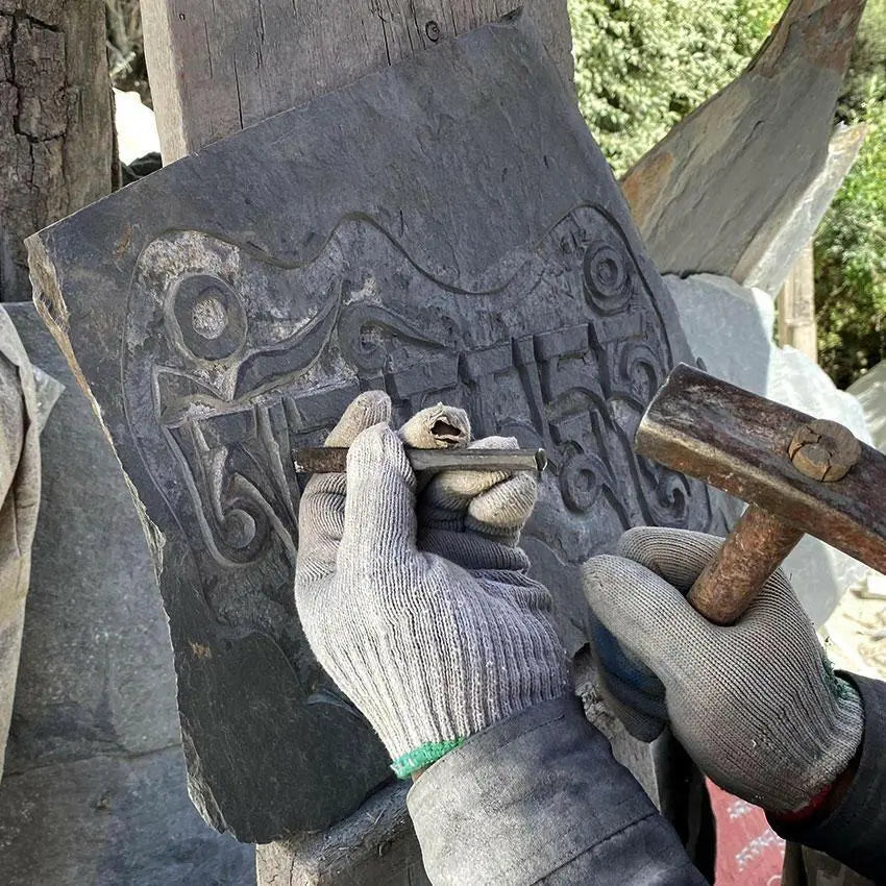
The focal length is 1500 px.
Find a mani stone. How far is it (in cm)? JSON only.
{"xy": [328, 314], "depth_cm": 91.0}
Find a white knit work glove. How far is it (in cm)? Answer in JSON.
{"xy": [429, 598], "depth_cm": 70.6}
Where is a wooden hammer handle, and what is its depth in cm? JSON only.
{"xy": [742, 565], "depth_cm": 71.9}
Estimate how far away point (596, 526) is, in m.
1.04
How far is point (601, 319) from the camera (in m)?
1.09
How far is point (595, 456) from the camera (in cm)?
106.0
